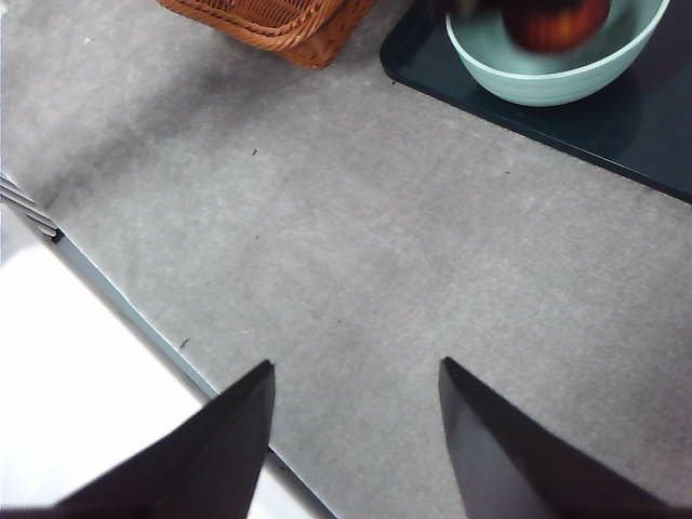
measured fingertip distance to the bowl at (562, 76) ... 22 centimetres.
